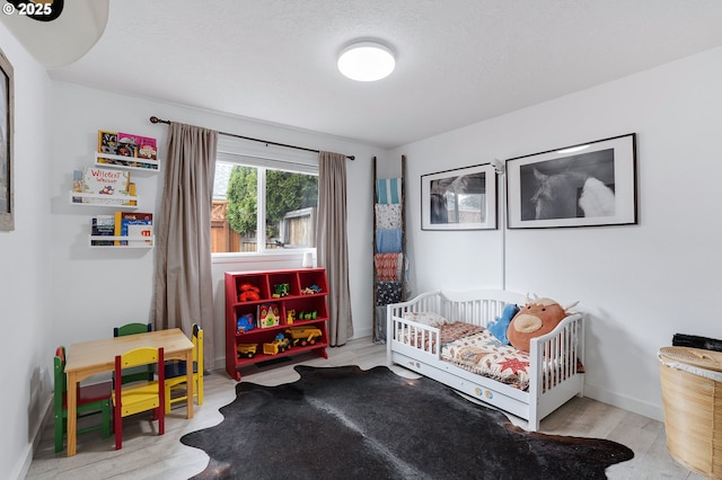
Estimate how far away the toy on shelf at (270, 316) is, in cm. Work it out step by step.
Endpoints: (268, 303), (268, 327)
Physical size: about 24.0 cm
Apparent size = 327 - 303 = 24 px
Focal length: about 340 px
Distance = focal length * physical size / apparent size = 340 * 24.0 / 24 = 340.0 cm
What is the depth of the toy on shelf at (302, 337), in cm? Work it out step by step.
Endpoints: (287, 335), (322, 332)
Physical size: about 37.3 cm
Apparent size = sqrt((322 - 287)^2 + (335 - 332)^2) = 35 px
Distance = focal length * physical size / apparent size = 340 * 37.3 / 35 = 362.3 cm
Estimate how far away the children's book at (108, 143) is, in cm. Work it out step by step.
Endpoints: (107, 131), (107, 154)
Physical size: about 18.8 cm
Apparent size = 154 - 131 = 23 px
Distance = focal length * physical size / apparent size = 340 * 18.8 / 23 = 277.9 cm
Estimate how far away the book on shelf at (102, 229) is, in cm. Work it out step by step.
Endpoints: (102, 215), (102, 246)
Physical size: about 24.5 cm
Apparent size = 246 - 215 = 31 px
Distance = focal length * physical size / apparent size = 340 * 24.5 / 31 = 268.7 cm
